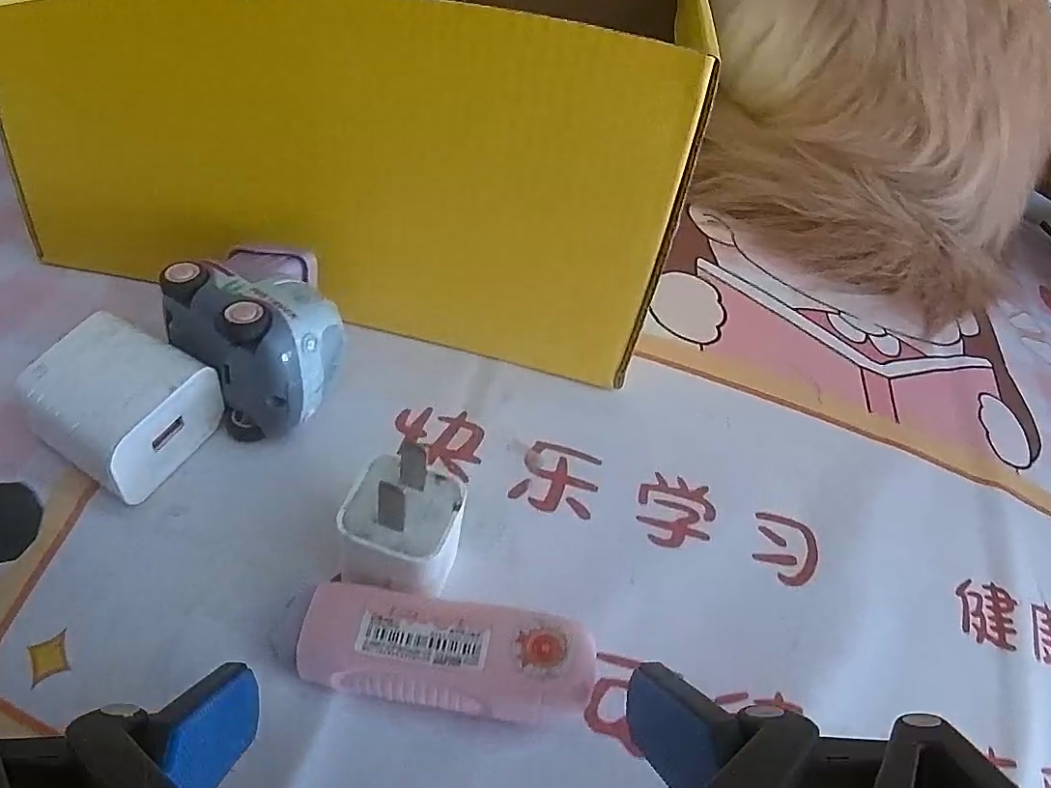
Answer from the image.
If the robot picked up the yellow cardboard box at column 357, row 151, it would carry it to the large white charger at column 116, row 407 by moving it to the left in the frame.
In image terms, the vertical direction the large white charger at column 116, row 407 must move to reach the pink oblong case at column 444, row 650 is down.
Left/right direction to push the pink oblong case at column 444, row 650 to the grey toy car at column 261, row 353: left.
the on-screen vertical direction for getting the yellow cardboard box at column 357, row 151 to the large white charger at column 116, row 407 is down
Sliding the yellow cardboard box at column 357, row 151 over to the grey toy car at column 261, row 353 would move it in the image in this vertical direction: down.
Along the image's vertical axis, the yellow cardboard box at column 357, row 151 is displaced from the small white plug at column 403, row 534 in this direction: up.
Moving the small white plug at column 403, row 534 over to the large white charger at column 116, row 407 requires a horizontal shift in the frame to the left.
